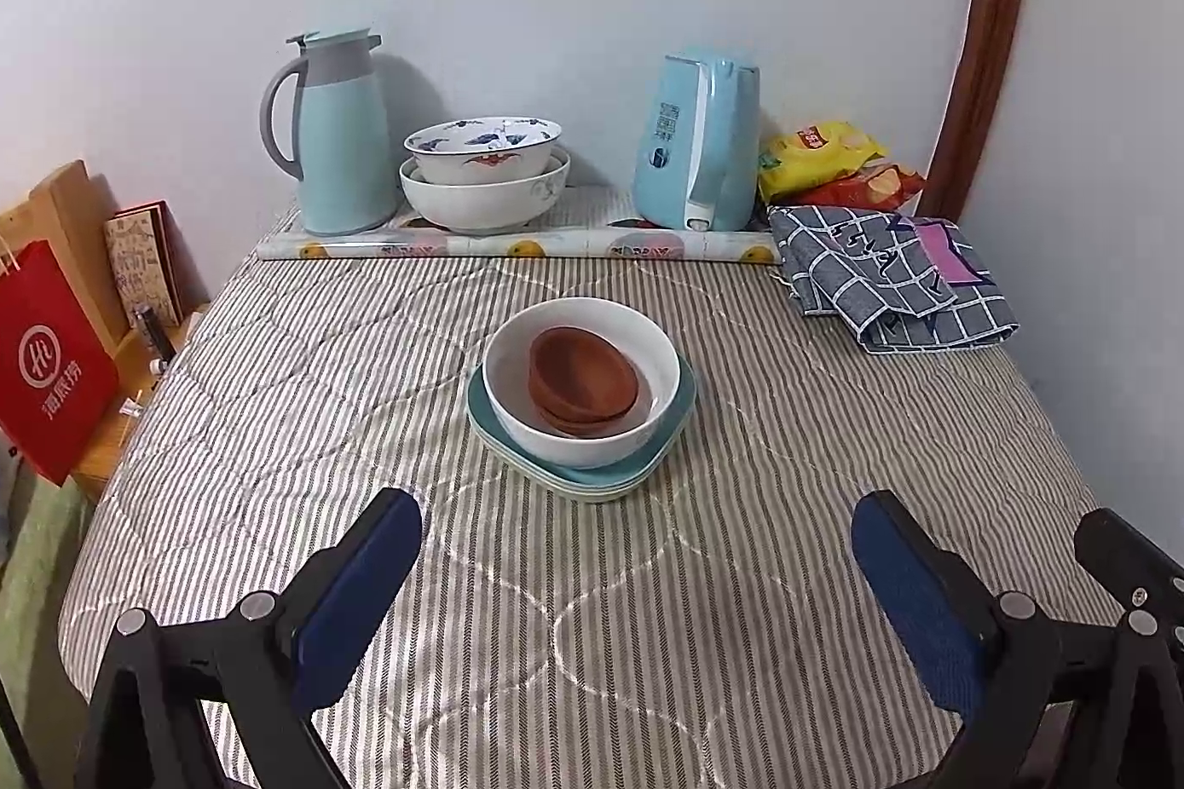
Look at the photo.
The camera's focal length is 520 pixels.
What distance separates the light blue thermos jug @ (339, 131) from the white bowl @ (643, 342)? Tell me briefly. -> About 0.421 meters apart.
I'm about to grab the white bowl @ (643, 342). How wide is it? Tell me briefly. -> Something like 0.119 meters.
Between the light blue plate @ (619, 477) and the light blue thermos jug @ (339, 131), what's closest to the camera? Answer in a sentence. -> The light blue plate is the nearer one.
How far is it from the light blue plate @ (619, 477) over to the brown bowl @ (581, 382)? Tell me briefly. -> About 0.067 meters, straight-line.
